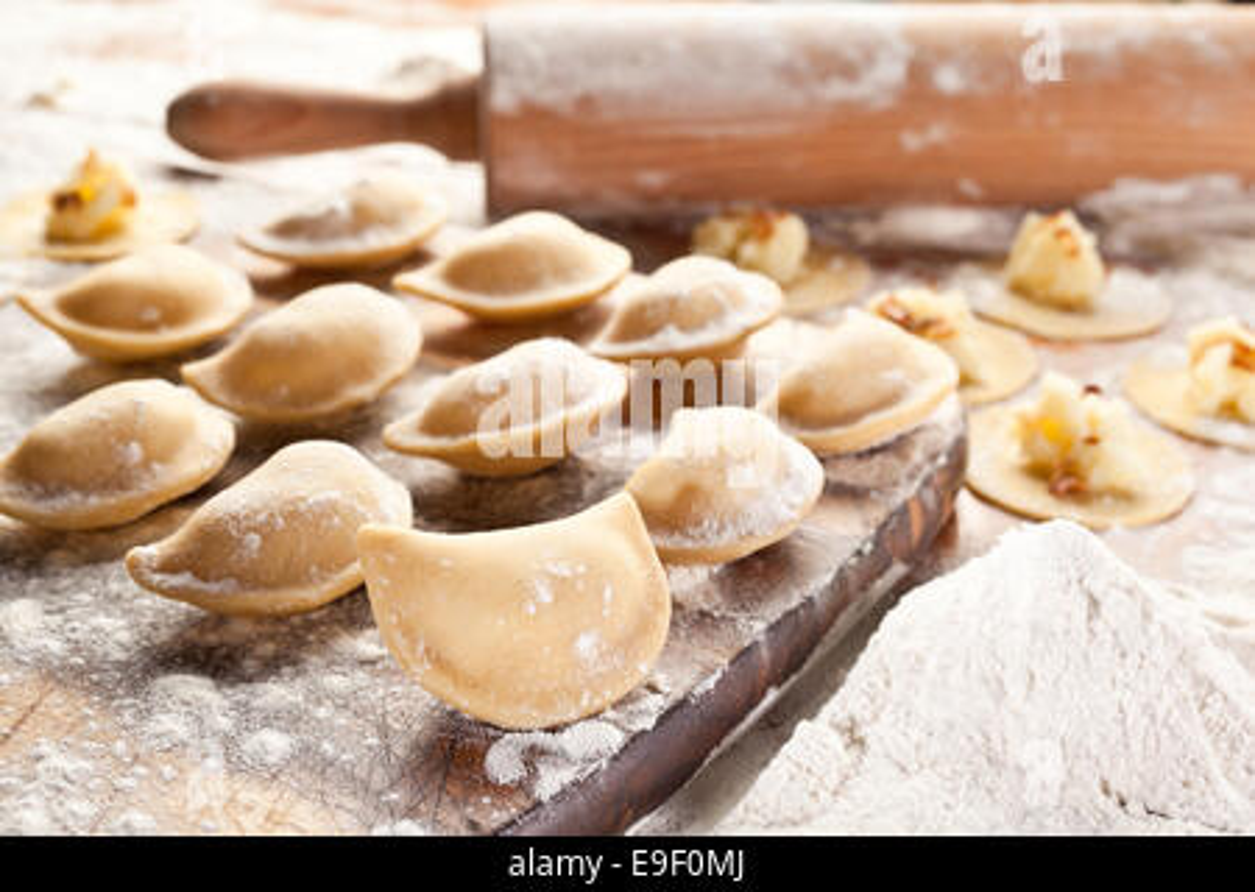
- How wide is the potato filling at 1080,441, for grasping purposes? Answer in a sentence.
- In reality, the potato filling at 1080,441 is 4.4cm wide.
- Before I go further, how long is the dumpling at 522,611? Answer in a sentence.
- The physical length of the dumpling at 522,611 comes to roughly 7.3cm.
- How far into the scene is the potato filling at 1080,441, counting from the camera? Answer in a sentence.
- Judging by eye, the potato filling at 1080,441 is 68.4cm from the camera.
